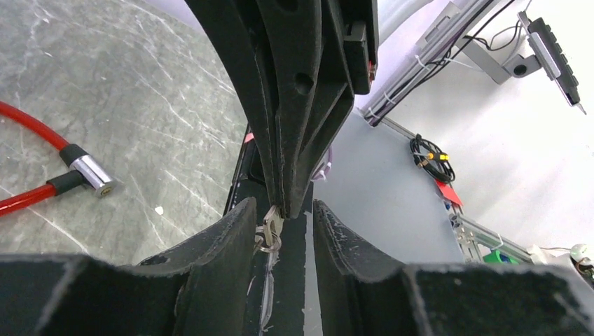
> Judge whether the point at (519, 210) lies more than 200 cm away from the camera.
no
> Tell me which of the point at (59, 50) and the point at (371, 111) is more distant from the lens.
point at (371, 111)
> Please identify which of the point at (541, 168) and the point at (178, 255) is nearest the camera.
point at (178, 255)
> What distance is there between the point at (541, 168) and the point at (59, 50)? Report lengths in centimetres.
133.1
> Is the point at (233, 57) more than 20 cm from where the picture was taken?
no
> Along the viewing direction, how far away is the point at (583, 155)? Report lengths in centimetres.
97.4
